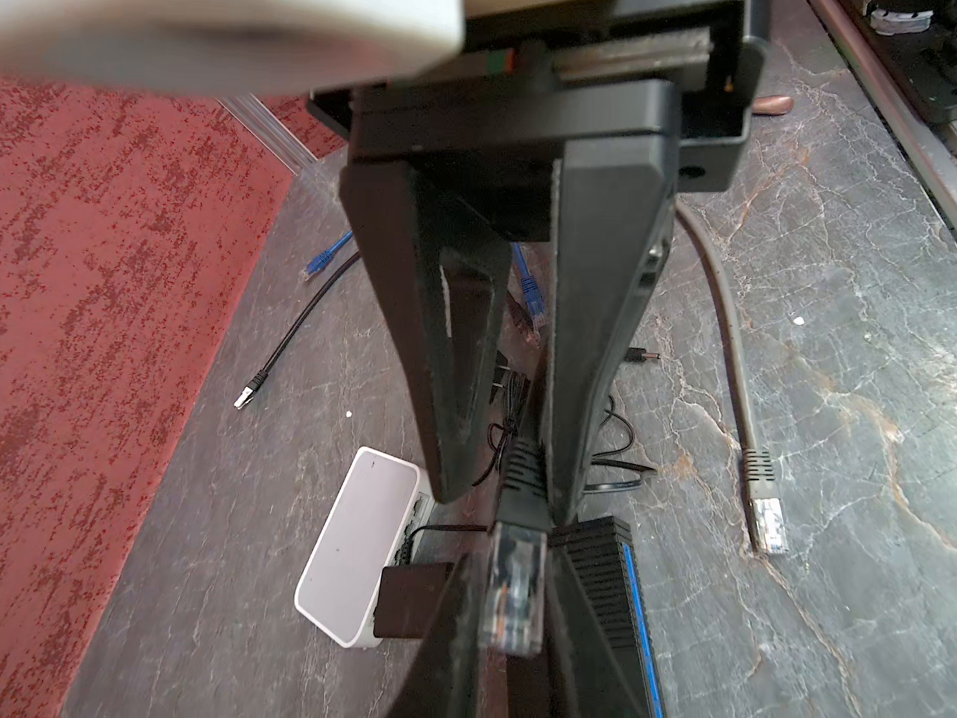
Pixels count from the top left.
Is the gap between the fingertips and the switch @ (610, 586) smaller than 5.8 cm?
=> No.
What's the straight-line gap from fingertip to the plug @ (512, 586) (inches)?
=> Approximately 0.2 in.
